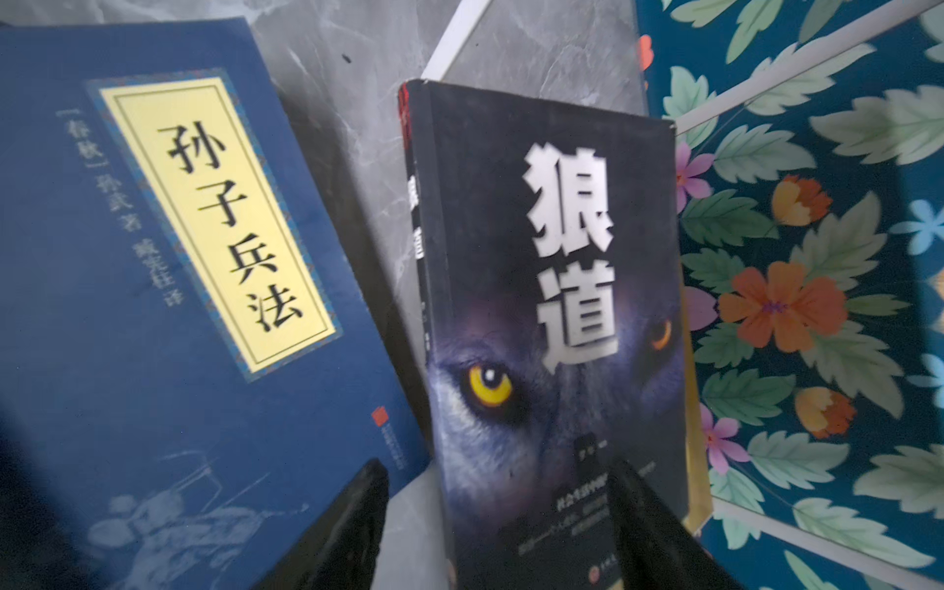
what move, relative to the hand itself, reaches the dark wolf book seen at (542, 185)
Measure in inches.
right 0.9, up 2.3, forward 3.4
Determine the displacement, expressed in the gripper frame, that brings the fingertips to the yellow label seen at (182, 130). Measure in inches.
left 3.9, up 3.2, forward 2.2
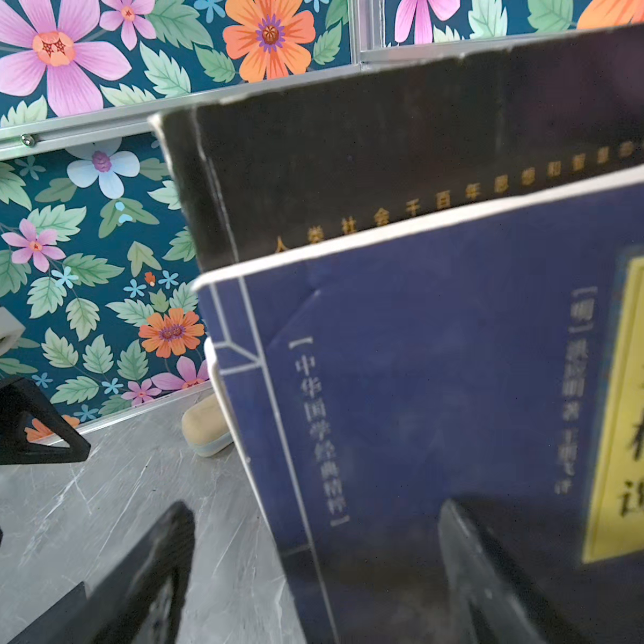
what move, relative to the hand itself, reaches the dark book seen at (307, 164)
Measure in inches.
right 0.0, up 3.1, forward 0.6
